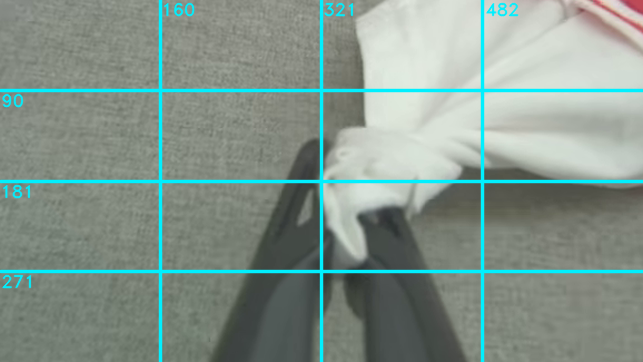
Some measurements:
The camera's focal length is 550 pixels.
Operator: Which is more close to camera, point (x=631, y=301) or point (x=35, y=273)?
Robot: Point (x=35, y=273).
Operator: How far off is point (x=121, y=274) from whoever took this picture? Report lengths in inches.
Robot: About 5.1 inches.
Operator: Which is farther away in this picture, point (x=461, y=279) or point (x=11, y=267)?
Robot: Point (x=461, y=279).
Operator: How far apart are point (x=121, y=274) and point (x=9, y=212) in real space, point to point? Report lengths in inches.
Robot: About 1.2 inches.
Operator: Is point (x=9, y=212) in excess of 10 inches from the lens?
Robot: No.
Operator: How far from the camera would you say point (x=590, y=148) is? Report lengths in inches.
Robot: About 5.2 inches.
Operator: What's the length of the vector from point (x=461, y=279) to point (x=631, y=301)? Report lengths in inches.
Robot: About 1.9 inches.
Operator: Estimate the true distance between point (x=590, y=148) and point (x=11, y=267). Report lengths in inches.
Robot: About 5.5 inches.
